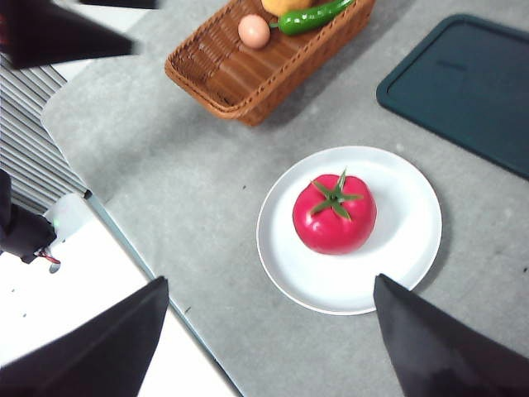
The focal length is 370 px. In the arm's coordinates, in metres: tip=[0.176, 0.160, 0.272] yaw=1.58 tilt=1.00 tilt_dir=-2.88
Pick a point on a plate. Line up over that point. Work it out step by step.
Plate: pixel (331, 284)
Where the gripper would land: (376, 382)
Gap right in the picture ≈ -0.029 m
Gap up in the picture ≈ 0.086 m
Picture right, in the arm's axes = (cos(yaw), sin(yaw)) = (cos(1.58), sin(1.58)) = (-0.009, 1.000)
Picture up, in the arm's axes = (-sin(yaw), cos(yaw)) = (-1.000, -0.009)
Move = gap right * picture right + gap up * picture up = -0.029 * (-0.009, 1.000) + 0.086 * (-1.000, -0.009) = (-0.086, -0.030) m
Goal = tip + move = (0.176, 0.160) + (-0.086, -0.030) = (0.090, 0.130) m
Length of the move = sqrt((-0.086)^2 + (-0.030)^2) = 0.091 m
Already lined up (within 0.02 m)? 0.091 >= 0.02, so no
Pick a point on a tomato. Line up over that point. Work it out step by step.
Tomato: pixel (335, 210)
Where the gripper would land: (376, 382)
Gap right in the picture ≈ -0.008 m
Gap up in the picture ≈ 0.135 m
Picture right, in the arm's axes = (cos(yaw), sin(yaw)) = (cos(1.58), sin(1.58)) = (-0.009, 1.000)
Picture up, in the arm's axes = (-sin(yaw), cos(yaw)) = (-1.000, -0.009)
Move = gap right * picture right + gap up * picture up = -0.008 * (-0.009, 1.000) + 0.135 * (-1.000, -0.009) = (-0.135, -0.009) m
Goal = tip + move = (0.176, 0.160) + (-0.135, -0.009) = (0.041, 0.151) m
Length of the move = sqrt((-0.135)^2 + (-0.009)^2) = 0.135 m
Already lined up (within 0.02 m)? 0.135 >= 0.02, so no
